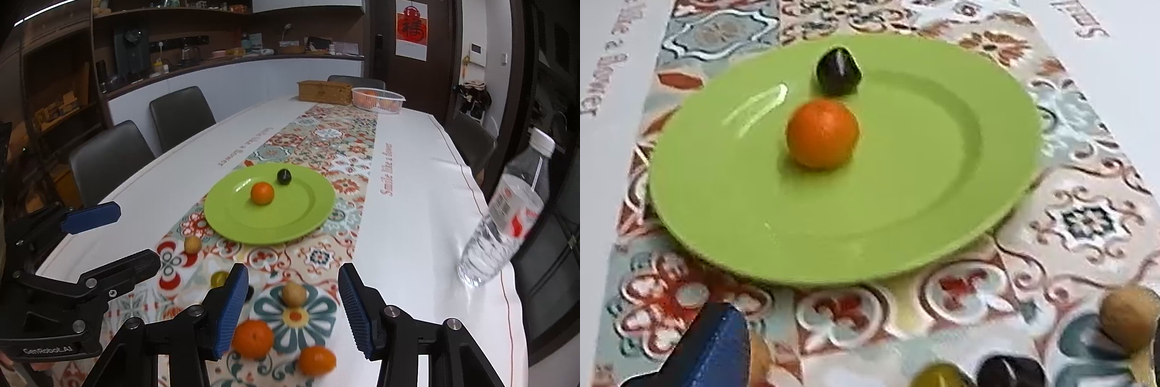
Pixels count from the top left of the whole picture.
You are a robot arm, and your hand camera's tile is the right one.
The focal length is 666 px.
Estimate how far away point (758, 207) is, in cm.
33.6
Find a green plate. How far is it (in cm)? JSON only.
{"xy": [917, 183], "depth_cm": 35.0}
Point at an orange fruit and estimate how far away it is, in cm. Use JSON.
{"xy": [822, 134], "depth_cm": 34.6}
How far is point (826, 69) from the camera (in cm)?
40.7
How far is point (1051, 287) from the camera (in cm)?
29.8
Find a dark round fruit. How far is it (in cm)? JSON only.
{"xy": [838, 71], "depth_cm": 40.6}
